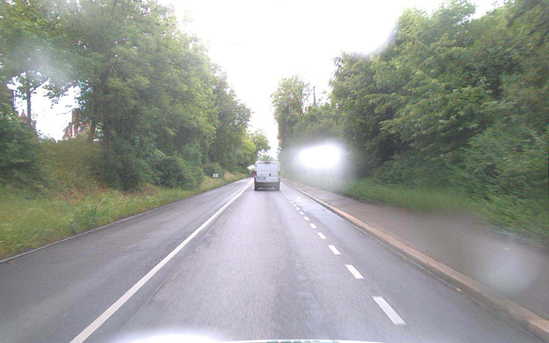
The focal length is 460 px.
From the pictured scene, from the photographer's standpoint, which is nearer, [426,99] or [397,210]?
[426,99]

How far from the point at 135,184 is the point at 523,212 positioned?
68.2 ft

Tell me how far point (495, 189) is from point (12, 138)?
14.9 metres

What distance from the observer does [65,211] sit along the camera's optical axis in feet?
45.1

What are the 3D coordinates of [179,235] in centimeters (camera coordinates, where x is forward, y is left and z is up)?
(1125, 243, -156)

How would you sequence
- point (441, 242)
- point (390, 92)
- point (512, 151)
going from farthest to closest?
point (390, 92)
point (512, 151)
point (441, 242)

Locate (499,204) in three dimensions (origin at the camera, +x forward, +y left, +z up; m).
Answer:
(9.20, -4.38, -0.68)

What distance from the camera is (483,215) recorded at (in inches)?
371

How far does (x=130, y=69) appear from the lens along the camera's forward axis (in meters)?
19.3

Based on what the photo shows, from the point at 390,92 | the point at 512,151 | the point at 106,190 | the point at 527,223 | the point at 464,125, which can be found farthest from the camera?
the point at 106,190

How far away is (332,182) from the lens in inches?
1126

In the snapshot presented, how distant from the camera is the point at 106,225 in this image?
1445cm

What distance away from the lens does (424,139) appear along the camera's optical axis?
14456 mm

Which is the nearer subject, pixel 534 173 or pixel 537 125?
pixel 534 173

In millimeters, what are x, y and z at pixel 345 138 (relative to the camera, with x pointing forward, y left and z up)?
(24411, -3498, 1503)

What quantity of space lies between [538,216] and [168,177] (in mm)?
26184

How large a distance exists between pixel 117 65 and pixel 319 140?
1611 centimetres

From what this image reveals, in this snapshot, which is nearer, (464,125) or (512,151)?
(512,151)

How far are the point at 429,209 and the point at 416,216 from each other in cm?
90

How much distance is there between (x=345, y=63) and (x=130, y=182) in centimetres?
1305

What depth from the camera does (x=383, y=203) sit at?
16930mm

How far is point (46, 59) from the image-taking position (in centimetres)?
1891

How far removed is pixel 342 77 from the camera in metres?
23.1
